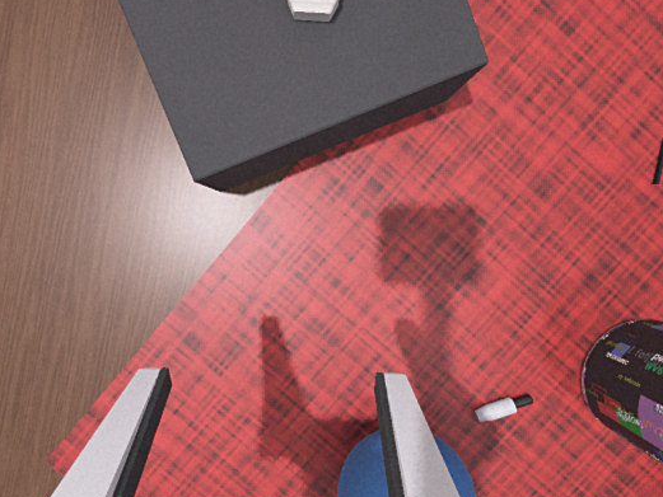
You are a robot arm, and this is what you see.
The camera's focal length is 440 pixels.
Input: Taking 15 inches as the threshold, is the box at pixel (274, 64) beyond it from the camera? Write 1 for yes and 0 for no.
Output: 0
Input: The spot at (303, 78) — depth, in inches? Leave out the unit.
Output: 7.1
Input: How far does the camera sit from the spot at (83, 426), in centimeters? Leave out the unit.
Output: 24.0
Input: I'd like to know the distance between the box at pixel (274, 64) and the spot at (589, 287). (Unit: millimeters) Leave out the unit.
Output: 204
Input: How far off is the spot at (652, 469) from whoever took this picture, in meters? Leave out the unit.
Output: 0.259
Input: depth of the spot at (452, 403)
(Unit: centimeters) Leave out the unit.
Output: 25.1
